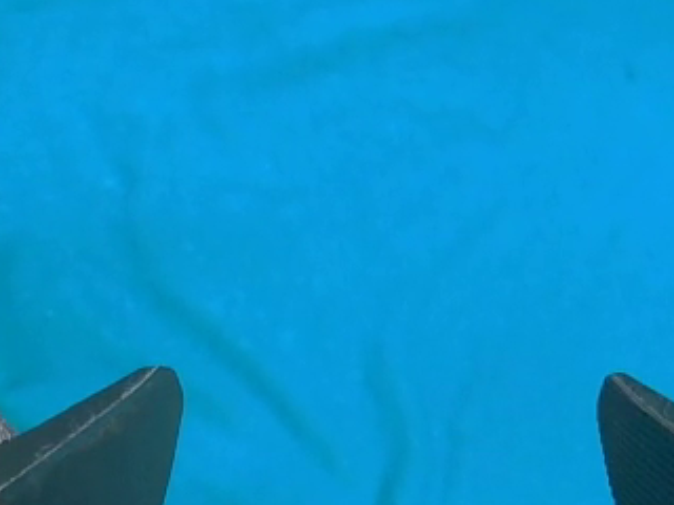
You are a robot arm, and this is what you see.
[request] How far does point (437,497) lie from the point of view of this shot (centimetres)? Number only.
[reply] 31.8
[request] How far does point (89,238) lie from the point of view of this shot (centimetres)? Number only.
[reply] 28.6
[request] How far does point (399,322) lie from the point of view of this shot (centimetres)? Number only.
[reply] 32.2
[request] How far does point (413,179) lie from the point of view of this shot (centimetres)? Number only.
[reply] 33.3
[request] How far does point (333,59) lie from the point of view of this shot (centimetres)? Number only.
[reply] 32.7
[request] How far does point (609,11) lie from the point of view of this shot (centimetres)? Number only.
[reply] 38.0
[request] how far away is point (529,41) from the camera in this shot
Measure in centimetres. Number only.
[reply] 36.1
